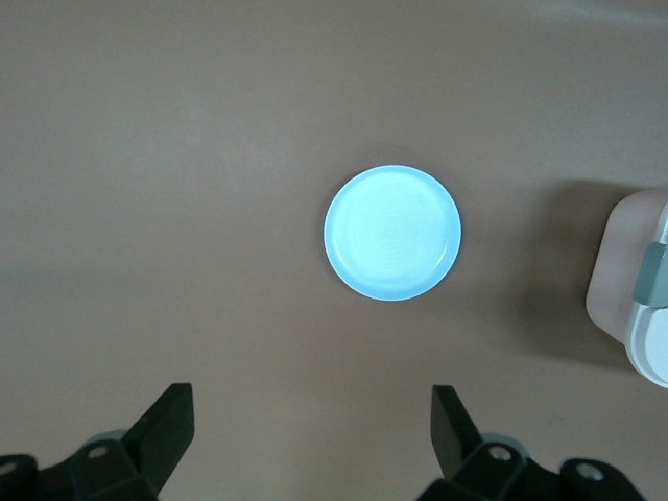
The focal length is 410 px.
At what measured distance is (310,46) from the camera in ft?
1.756

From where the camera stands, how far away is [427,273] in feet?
1.865

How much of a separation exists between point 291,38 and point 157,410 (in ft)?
1.736

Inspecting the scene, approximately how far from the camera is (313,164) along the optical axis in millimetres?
560

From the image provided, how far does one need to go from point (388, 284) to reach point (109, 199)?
0.422 meters

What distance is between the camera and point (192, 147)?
0.564 metres

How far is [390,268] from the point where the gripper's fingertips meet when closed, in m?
0.421

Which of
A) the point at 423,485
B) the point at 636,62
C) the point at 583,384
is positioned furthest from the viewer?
the point at 423,485

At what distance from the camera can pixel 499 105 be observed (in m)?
0.537

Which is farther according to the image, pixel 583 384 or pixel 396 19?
pixel 583 384

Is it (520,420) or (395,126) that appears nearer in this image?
(395,126)

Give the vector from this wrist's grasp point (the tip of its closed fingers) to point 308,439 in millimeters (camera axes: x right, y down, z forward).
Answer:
(-35, 226, 465)

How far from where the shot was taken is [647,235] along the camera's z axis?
443 millimetres

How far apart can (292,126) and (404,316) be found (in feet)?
1.022

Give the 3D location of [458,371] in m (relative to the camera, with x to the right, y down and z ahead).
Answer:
(0.180, 0.172, 0.599)

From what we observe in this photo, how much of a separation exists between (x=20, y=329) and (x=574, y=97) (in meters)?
0.872

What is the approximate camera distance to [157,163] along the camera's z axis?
22.45 inches

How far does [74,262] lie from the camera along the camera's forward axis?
600 mm

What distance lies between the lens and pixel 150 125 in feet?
1.843

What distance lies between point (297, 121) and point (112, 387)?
1.636 ft

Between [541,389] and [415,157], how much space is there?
0.391 metres

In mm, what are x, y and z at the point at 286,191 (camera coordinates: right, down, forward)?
(-71, -89, 568)

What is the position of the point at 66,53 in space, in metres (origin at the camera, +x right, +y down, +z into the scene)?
(-0.372, -0.277, 0.551)

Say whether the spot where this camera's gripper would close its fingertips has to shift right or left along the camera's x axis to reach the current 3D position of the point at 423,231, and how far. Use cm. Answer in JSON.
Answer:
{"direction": "right", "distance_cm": 13.0}

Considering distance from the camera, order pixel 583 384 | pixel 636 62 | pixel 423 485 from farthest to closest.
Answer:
pixel 423 485 > pixel 583 384 > pixel 636 62

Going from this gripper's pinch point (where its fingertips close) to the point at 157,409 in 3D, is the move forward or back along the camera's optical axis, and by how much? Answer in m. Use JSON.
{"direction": "back", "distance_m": 0.036}
